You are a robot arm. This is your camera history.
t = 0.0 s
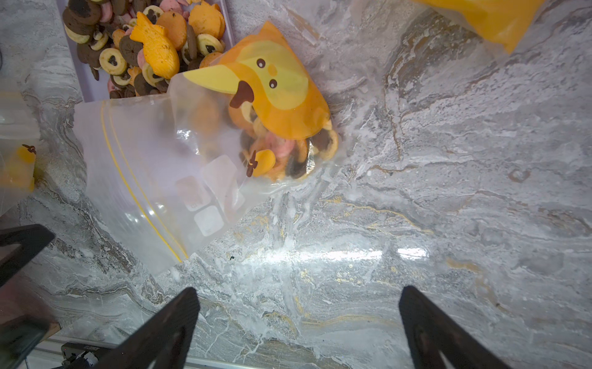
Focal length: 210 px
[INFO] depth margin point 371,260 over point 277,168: 3.2 cm.
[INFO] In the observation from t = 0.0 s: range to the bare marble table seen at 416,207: 21.3 cm.
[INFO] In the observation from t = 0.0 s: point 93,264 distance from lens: 39.3 cm.
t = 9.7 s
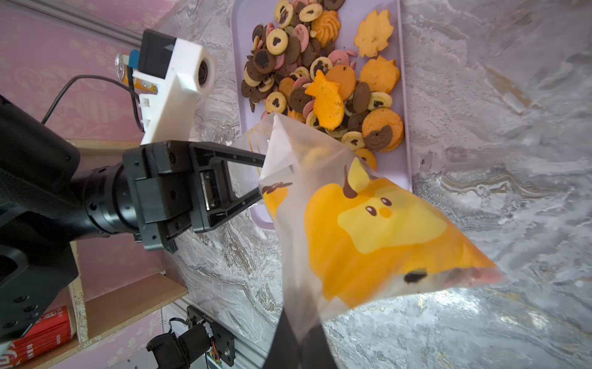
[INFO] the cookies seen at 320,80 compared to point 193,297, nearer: The cookies seen at 320,80.
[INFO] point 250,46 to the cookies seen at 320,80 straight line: 19.8 cm.
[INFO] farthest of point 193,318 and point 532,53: Point 193,318.
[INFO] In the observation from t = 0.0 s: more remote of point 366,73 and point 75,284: Point 75,284.
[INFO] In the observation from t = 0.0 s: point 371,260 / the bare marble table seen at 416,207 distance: 7.3 cm.
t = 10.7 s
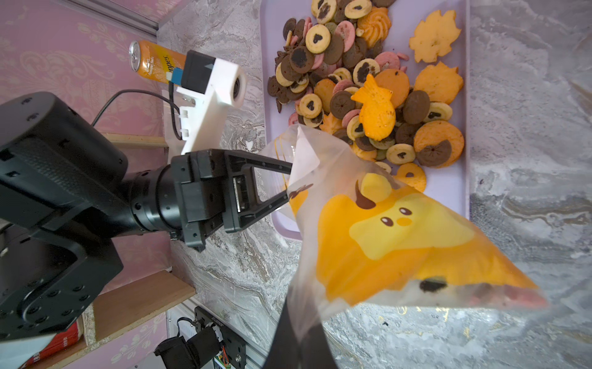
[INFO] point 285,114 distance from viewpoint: 34.2 cm.
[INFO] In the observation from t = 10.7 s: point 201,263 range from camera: 54.9 cm.
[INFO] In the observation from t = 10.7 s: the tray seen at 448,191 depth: 22.2 cm.
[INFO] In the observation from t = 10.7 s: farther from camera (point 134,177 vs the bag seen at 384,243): Point 134,177.
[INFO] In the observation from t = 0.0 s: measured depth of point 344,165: 22.9 cm.
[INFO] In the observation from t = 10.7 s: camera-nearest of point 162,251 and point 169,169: Point 169,169.
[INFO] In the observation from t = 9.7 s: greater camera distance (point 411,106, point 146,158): Point 411,106.
